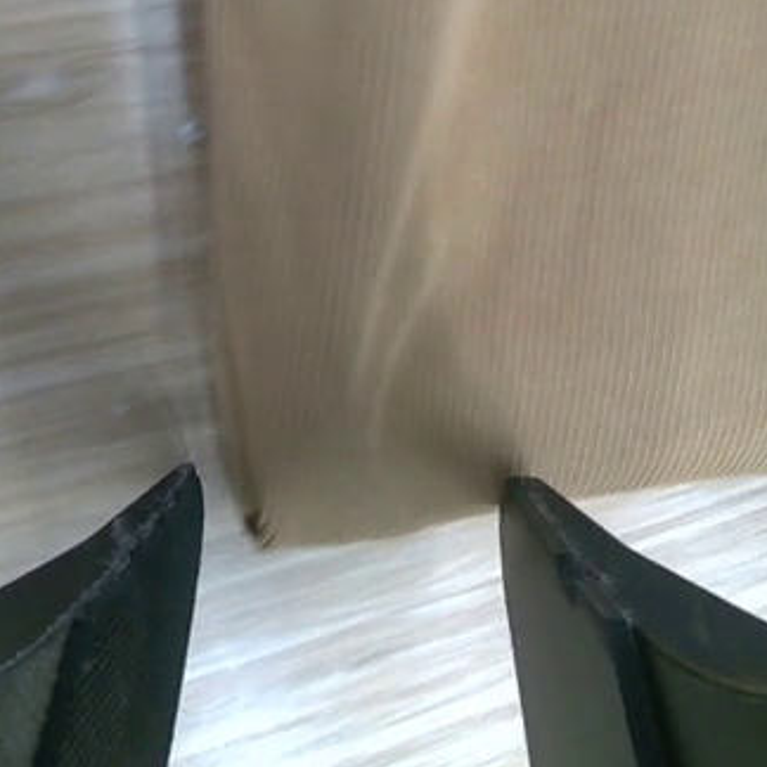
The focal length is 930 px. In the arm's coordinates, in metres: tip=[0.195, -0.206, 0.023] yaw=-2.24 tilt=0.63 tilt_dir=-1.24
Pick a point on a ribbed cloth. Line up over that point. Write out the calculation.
Ribbed cloth: pixel (616, 110)
Going straight down, the gripper lands at: (353, 485)
Error right in the image ≈ 0.045 m
Error up in the image ≈ 0.057 m
Image right, in the arm's axes = (cos(yaw), sin(yaw)) = (cos(-2.24), sin(-2.24)) = (-0.620, -0.784)
Image up, in the arm's axes = (-sin(yaw), cos(yaw)) = (0.784, -0.620)
Move = error right * image right + error up * image up = 0.045 * (-0.620, -0.784) + 0.057 * (0.784, -0.620) = (0.017, -0.071) m
New position = tip + move = (0.195, -0.206) + (0.017, -0.071) = (0.212, -0.277) m
Length of the move = sqrt(0.017^2 + (-0.071)^2) = 0.073 m
Lined up to begin with (within 0.02 m)? 0.073 >= 0.02, so no
